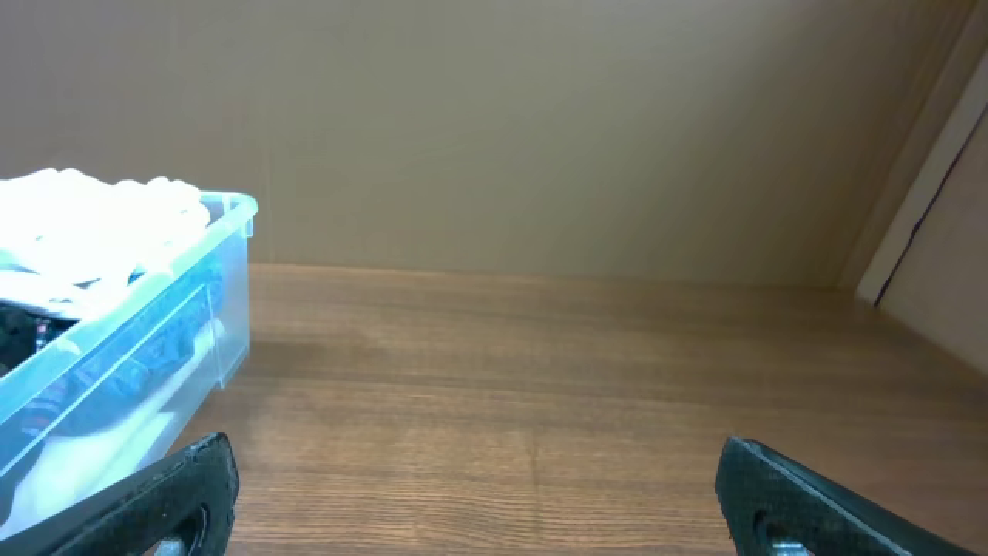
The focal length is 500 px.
Q: If the gripper were to line up with the white garment located at (x=90, y=232), would it shift left or right?
A: Left
Q: how far forward must the claw go to be level with the white garment located at (x=90, y=232)
A: ~228 mm
